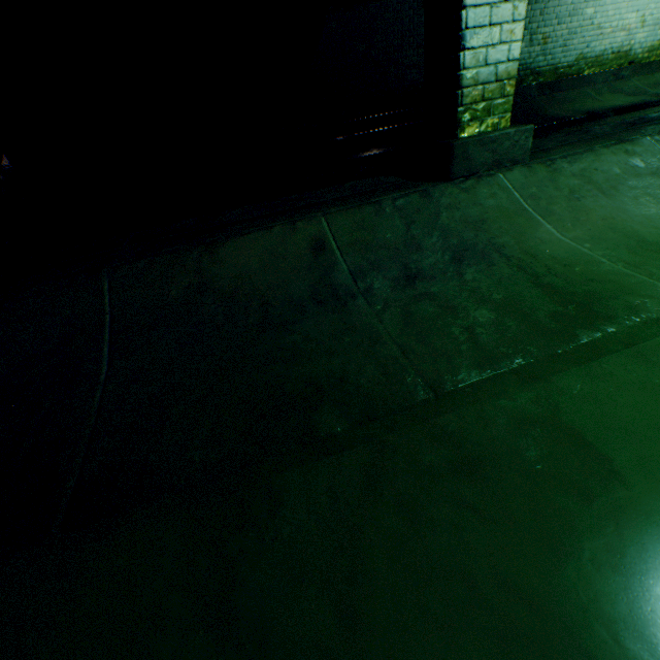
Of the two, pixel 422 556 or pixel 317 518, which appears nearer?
pixel 422 556

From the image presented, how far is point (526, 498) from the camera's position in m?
0.97

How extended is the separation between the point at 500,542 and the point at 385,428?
45cm

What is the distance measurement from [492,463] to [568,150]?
2.61 metres

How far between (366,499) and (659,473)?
2.83 ft

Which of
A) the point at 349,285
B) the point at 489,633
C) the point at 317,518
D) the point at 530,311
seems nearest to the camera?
the point at 489,633

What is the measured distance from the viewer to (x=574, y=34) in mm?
6848

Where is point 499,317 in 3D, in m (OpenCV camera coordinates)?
(0.76, -0.06, 1.48)

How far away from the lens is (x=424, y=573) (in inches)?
33.8

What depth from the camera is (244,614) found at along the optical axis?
2.77 ft

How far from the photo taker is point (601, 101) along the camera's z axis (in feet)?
22.9

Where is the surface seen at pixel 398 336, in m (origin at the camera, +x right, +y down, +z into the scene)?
(0.30, 0.03, 1.46)

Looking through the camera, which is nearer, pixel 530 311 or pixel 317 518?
pixel 317 518

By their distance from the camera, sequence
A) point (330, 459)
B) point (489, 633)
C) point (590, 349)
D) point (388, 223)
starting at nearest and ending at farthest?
point (489, 633) → point (330, 459) → point (590, 349) → point (388, 223)

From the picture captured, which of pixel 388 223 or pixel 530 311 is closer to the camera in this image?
pixel 530 311

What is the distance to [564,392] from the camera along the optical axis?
1.26 m

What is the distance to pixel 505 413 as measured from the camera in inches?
48.2

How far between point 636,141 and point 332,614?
11.2 feet

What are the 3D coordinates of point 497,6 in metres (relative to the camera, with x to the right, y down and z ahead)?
(0.96, -1.86, 1.90)

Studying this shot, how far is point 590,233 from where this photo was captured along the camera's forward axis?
191 cm

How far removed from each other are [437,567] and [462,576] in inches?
2.4

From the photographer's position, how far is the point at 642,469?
985mm

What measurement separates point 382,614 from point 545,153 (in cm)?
307
